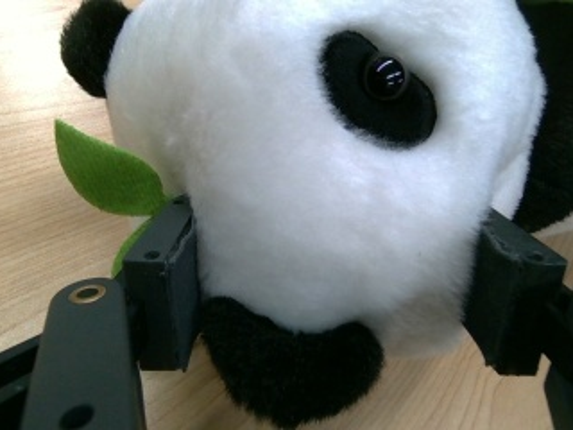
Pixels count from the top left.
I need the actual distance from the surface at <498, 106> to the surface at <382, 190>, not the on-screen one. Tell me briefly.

Measured point to point, the surface at <498, 106> and the surface at <382, 190> are 3.5 cm apart.

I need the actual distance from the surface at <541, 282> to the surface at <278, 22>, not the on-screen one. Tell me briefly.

Measured point to point, the surface at <541, 282> and the surface at <278, 22> are 7.4 cm apart.

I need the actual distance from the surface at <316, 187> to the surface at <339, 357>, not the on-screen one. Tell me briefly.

Measured point to point, the surface at <316, 187> and the surface at <339, 357> are 4.0 cm apart.

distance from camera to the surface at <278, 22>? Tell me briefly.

The distance between the lens and the surface at <278, 22> is 8.5 cm.

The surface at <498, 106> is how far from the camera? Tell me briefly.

The surface at <498, 106> sits 9.0 cm from the camera.

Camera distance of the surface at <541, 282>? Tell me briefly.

Relative to the camera, the surface at <541, 282> sits at a depth of 6.9 cm.

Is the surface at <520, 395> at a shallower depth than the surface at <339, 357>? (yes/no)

No

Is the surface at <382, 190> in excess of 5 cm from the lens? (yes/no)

Yes

